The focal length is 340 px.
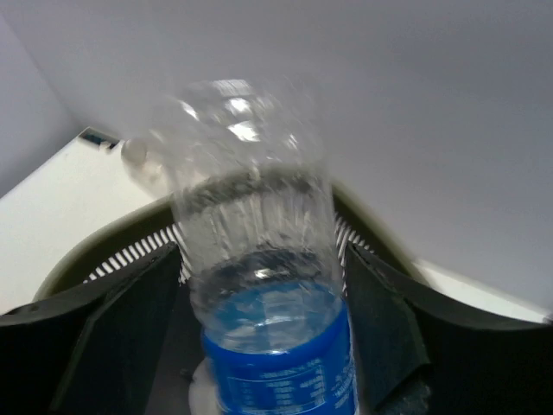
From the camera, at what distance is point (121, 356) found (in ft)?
0.297

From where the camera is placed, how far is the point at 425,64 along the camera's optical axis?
333 mm

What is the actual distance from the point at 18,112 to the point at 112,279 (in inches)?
32.42

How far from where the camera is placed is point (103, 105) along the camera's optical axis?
698mm

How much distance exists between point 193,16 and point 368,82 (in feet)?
0.785

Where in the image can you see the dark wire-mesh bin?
(130, 255)

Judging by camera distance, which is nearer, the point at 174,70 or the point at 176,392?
the point at 176,392

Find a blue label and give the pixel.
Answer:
[269, 285]

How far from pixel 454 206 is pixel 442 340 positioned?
0.429 m

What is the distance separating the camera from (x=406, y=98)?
14.49 inches

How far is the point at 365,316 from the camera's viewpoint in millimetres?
114

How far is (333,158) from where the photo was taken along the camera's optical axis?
0.486 metres

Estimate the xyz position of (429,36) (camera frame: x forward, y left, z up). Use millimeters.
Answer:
(314, -143, 165)

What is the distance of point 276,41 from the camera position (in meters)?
0.395

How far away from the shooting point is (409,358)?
78mm

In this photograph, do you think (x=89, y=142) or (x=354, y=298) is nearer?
(x=354, y=298)

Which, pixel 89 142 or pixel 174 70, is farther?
pixel 89 142

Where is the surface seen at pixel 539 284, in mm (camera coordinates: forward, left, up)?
(465, -365, -100)

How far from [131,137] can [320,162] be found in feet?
1.490
